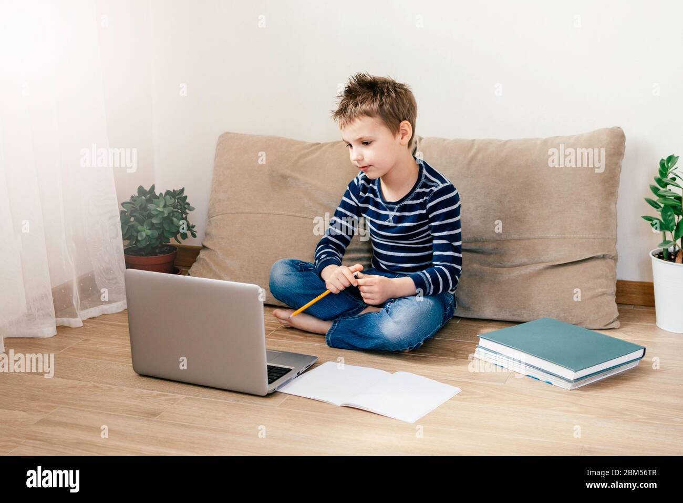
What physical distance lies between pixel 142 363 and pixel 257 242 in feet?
2.11

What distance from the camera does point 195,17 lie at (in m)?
2.31

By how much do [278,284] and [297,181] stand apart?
0.36m

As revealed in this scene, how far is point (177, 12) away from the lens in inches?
91.6

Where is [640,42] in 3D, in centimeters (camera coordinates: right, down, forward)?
(80, -56, 190)

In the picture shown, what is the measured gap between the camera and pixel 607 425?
1354 millimetres

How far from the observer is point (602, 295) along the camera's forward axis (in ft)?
6.12

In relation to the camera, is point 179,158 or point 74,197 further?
point 179,158

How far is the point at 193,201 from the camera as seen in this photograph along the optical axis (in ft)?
7.97

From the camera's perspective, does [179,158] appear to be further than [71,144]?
Yes

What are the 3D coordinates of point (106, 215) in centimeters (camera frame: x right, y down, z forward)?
(-66, -10, 201)

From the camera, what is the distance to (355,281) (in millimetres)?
1694

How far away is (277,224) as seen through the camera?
2.11 meters

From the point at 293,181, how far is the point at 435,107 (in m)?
0.47

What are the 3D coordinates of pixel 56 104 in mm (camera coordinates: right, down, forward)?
(-749, -385, 1869)

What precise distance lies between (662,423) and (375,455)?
563mm

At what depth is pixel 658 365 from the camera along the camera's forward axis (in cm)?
163

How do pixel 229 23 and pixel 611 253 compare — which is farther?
pixel 229 23

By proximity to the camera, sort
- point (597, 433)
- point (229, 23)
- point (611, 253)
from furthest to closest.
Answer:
1. point (229, 23)
2. point (611, 253)
3. point (597, 433)

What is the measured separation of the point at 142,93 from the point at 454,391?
1486 millimetres

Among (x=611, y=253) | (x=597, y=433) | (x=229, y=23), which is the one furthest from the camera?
(x=229, y=23)

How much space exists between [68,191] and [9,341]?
1.40 ft

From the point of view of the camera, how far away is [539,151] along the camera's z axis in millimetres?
1916
